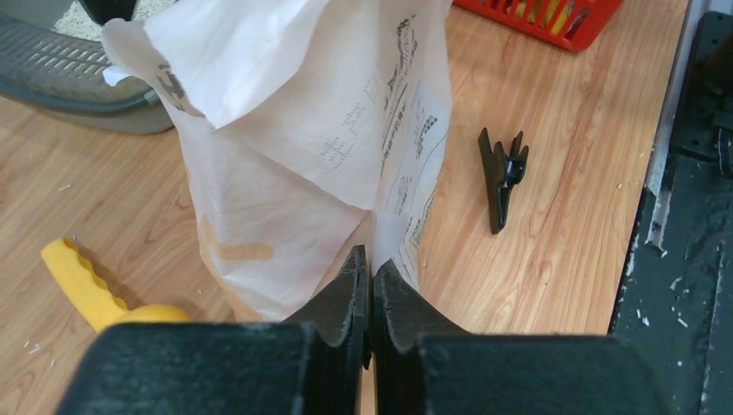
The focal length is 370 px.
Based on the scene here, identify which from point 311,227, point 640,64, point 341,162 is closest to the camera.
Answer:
point 341,162

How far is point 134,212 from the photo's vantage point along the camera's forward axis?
1.132 ft

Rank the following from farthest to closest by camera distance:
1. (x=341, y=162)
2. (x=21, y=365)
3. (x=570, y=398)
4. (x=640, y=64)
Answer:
(x=640, y=64), (x=21, y=365), (x=341, y=162), (x=570, y=398)

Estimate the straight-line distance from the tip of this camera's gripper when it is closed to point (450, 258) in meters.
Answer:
0.178

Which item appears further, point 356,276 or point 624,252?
point 624,252

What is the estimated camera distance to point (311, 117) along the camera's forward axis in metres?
0.115

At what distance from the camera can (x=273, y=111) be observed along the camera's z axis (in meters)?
0.112

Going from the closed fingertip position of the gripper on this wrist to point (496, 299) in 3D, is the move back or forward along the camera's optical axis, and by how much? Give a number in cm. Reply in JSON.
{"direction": "forward", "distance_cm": 14.8}

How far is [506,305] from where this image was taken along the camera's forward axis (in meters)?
0.295

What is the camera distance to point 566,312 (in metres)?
0.290

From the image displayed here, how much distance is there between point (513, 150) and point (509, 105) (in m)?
0.063

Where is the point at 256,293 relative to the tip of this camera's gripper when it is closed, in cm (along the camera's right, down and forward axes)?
(-4.9, 1.8, 1.2)

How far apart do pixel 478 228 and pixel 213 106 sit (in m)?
0.264

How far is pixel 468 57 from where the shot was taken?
408mm

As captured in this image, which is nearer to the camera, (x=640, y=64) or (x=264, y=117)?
(x=264, y=117)

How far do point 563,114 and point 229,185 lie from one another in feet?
1.158

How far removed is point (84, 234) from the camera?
33.7cm

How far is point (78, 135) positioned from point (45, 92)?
0.070 metres

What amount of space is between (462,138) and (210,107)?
0.298 m

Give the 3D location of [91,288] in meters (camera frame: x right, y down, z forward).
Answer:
(-0.217, 0.059, 0.284)

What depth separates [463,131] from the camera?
1.201ft

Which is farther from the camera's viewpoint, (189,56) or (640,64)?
(640,64)

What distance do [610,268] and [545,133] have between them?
13.8 centimetres

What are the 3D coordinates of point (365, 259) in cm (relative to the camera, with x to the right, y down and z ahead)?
(-0.3, 1.7, 12.8)

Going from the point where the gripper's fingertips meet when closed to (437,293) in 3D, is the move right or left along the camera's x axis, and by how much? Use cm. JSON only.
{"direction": "right", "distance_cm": 5.3}

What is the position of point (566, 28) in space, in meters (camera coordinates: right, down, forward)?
(0.198, -0.187, 0.378)

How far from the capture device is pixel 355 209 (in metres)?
0.137
